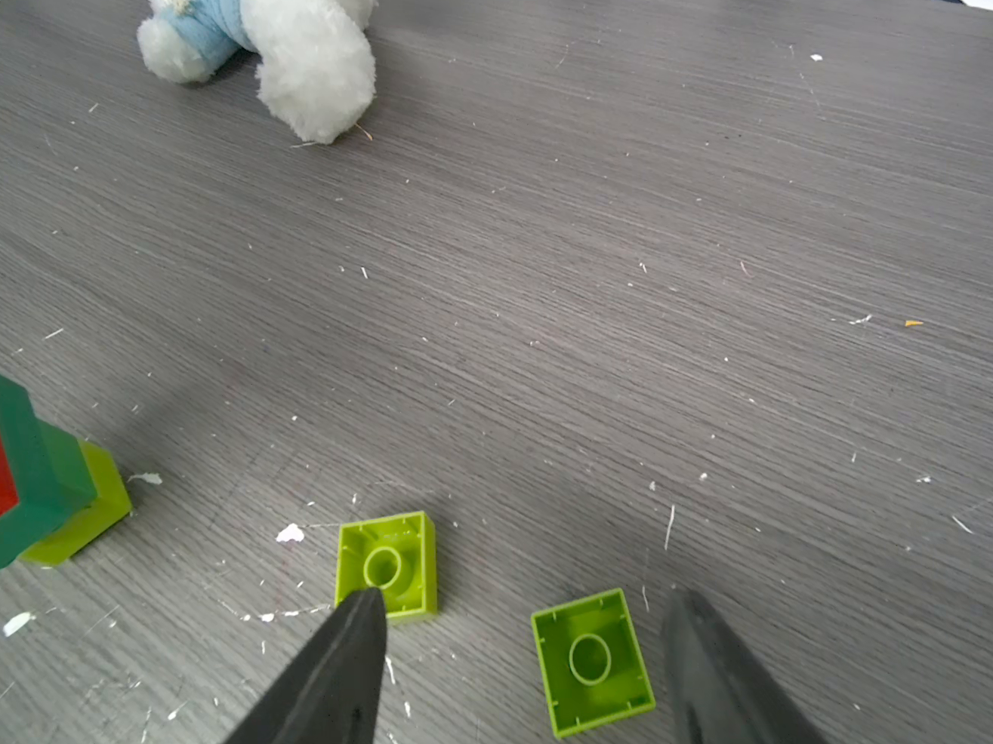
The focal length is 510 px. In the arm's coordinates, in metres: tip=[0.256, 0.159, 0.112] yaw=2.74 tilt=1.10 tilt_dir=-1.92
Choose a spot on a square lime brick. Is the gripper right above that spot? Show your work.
Square lime brick: pixel (592, 665)
Where the gripper would land: (560, 659)
Offset right in the picture: about 0.010 m
Offset up in the picture: about -0.001 m
Picture right, in the arm's axes = (cos(yaw), sin(yaw)) = (cos(2.74), sin(2.74)) = (-0.920, 0.391)
Picture up, in the arm's axes = (-sin(yaw), cos(yaw)) = (-0.391, -0.920)
Move = offset right * picture right + offset up * picture up = 0.010 * (-0.920, 0.391) + (-0.001) * (-0.391, -0.920) = (-0.009, 0.005) m
Goal = tip + move = (0.256, 0.159) + (-0.009, 0.005) = (0.247, 0.164) m
Distance to move = sqrt((-0.009)^2 + 0.005^2) = 0.010 m
Lined up (within 0.02 m)? 0.010 < 0.02, so yes
